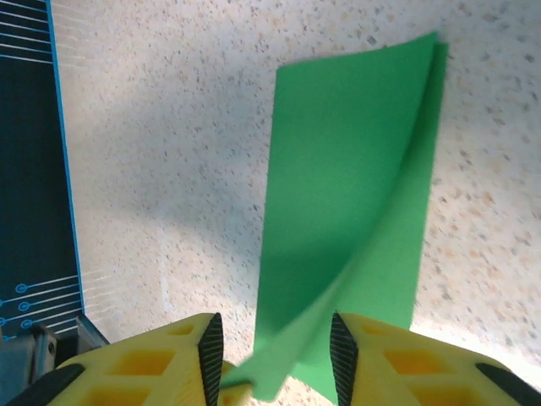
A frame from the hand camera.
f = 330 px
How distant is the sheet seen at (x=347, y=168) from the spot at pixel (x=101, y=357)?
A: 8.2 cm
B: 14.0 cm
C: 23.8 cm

B: 14.0 cm

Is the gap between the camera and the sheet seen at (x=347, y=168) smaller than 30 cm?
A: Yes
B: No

A: Yes

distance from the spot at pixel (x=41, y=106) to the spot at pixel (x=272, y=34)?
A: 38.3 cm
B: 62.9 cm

B: 62.9 cm

